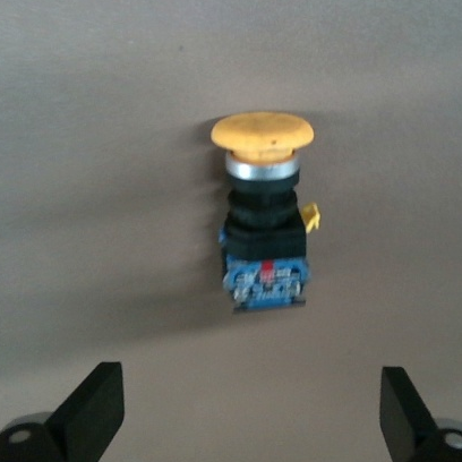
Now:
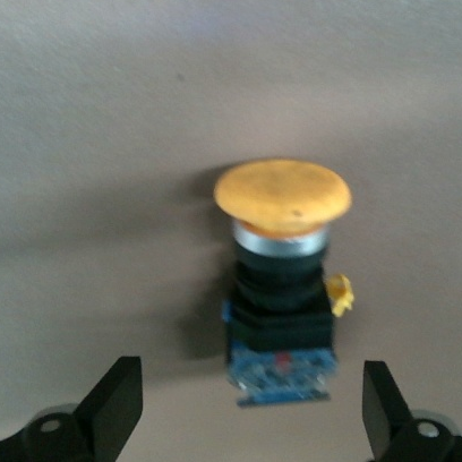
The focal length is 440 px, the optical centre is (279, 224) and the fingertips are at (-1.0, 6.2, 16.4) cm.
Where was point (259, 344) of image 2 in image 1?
[248, 255]
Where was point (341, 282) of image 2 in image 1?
[312, 208]
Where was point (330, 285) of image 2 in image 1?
[303, 212]
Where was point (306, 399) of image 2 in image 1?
[286, 304]
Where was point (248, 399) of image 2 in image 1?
[240, 305]
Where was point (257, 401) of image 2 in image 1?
[248, 307]
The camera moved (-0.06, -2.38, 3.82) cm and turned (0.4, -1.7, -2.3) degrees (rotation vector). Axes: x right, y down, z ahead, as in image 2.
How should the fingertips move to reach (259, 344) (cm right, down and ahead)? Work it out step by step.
In image 1: (248, 255)
Lens distortion: small
Corrected for the turn = (248, 255) rotated by (-0.4, 1.7, 2.3) degrees = (260, 257)
Parallax in y = 257 - 344 = -87 px
Pixels from centre = 257 - 224 = 33 px
Depth = (focal length * move down - pixels from centre * move ahead) / parallax = (440 * (-2.38) - 33 * 3.82) / (-87) = (-1047.2 - 126.06) / (-87) = -1173.26 / (-87) = 13.5 cm
Right of the camera = (x - centre x) * depth / focal length = (259 - 279) * 13.5 / 440 = -0.6 cm
Down from the camera = (y - centre y) * depth / focal length = (344 - 224) * 13.5 / 440 = 3.7 cm
From the fingertips = (right, down, depth) - fingertips = (-0.6, 3.7, 13.5) - (-1.0, 6.2, 16.4) = (0.4, -2.5, -2.9) cm
Between the fingers? no
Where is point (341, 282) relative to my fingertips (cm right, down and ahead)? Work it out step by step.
In image 1: (312, 208)
Lens distortion: small
Corrected for the turn = (312, 208) rotated by (-0.4, 1.7, 2.3) degrees = (326, 213)
Parallax in y = 213 - 282 = -69 px
Pixels from centre = 213 - 224 = -11 px
Depth = (focal length * move down - pixels from centre * move ahead) / parallax = (440 * (-2.38) - (-11) * 3.82) / (-69) = (-1047.2 - (-42.02)) / (-69) = -1005.18 / (-69) = 14.6 cm
Right of the camera = (x - centre x) * depth / focal length = (341 - 279) * 14.6 / 440 = 2.1 cm
Down from the camera = (y - centre y) * depth / focal length = (282 - 224) * 14.6 / 440 = 1.9 cm
From the fingertips = (right, down, depth) - fingertips = (2.1, 1.9, 14.6) - (-1.0, 6.2, 16.4) = (3.1, -4.3, -1.8) cm
Between the fingers? no
